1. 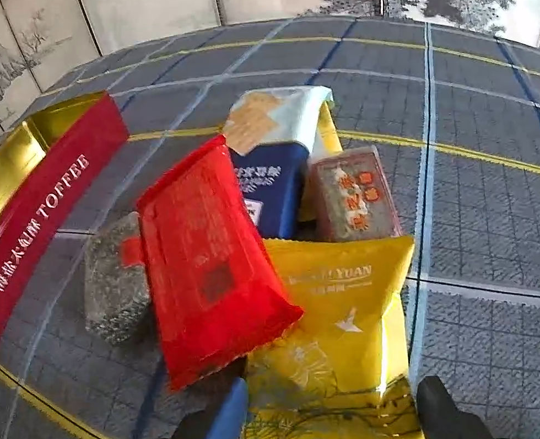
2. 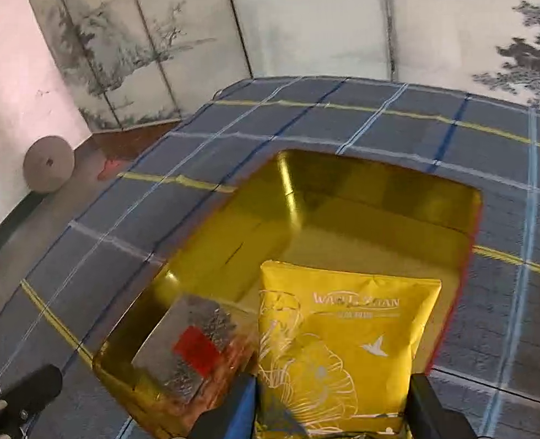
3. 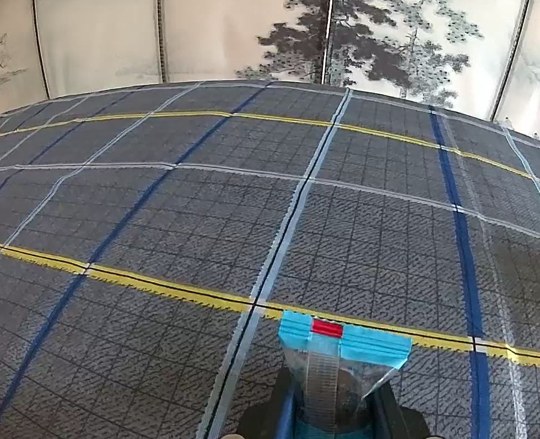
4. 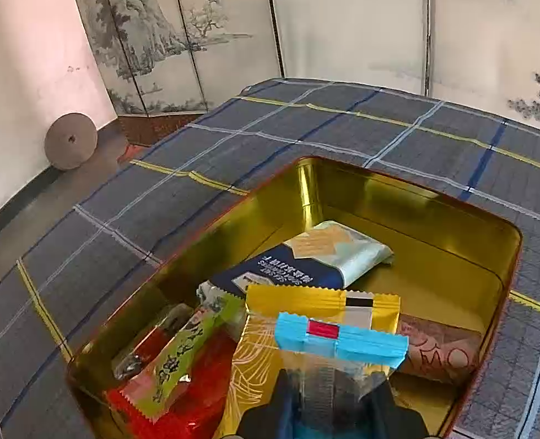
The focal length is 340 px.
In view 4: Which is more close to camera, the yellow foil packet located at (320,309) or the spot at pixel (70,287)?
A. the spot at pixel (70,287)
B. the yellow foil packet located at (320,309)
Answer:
B
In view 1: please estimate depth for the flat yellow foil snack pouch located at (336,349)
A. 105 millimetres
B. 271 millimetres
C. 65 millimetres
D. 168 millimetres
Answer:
A
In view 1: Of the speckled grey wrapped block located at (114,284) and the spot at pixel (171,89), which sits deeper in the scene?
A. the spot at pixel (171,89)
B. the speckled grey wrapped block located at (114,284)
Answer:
A
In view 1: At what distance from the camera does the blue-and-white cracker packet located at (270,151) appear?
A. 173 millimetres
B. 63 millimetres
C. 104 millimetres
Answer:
A
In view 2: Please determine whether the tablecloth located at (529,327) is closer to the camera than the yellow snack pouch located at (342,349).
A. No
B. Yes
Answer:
A
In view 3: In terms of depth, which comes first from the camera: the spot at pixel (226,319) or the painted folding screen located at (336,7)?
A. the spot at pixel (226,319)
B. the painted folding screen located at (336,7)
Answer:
A
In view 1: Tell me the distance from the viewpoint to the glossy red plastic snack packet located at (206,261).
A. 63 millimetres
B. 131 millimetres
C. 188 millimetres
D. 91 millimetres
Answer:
B
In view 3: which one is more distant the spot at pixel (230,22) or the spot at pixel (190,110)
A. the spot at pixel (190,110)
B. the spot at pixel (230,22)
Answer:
B
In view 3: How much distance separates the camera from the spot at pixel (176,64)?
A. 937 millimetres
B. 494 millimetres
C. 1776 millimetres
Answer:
A
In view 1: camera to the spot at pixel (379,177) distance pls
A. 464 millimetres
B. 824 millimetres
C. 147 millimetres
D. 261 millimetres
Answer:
C
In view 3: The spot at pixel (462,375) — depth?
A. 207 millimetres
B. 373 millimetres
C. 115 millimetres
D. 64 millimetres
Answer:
C
